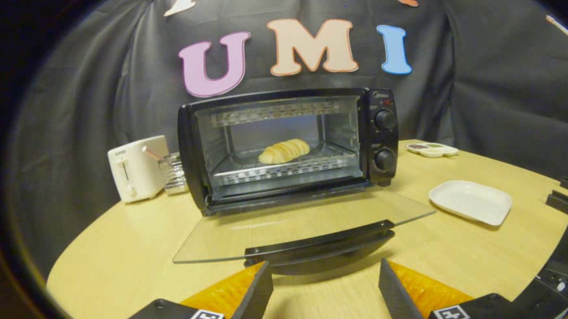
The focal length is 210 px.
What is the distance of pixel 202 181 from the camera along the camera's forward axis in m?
0.317

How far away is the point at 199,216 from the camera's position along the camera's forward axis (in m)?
0.350

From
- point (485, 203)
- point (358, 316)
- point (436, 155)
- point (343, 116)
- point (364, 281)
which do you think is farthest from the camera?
point (436, 155)

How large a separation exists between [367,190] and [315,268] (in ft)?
0.749

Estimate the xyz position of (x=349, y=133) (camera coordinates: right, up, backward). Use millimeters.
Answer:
(115, 56, -365)

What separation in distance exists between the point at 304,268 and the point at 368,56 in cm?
89.8

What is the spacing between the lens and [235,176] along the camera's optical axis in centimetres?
35.3

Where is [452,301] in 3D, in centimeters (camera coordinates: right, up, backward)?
(7.8, -7.7, -5.4)

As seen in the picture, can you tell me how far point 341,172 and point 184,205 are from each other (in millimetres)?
325

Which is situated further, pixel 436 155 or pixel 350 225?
pixel 436 155

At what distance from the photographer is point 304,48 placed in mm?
720

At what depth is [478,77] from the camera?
620 mm

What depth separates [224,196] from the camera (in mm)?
338

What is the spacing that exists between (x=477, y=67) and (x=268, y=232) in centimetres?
117.6

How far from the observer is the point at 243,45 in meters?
0.700

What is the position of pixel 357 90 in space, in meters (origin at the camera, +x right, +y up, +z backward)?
(0.111, 0.131, -0.311)

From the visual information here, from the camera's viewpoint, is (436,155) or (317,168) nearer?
(317,168)

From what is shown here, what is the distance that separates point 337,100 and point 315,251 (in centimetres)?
25.8

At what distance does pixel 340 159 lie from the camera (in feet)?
1.186

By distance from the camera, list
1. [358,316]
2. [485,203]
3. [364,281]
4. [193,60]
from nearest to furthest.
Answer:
[358,316], [364,281], [485,203], [193,60]

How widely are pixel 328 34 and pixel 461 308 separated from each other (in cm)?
93.8

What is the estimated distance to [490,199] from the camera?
0.224 meters

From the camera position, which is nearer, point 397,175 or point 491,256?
point 491,256
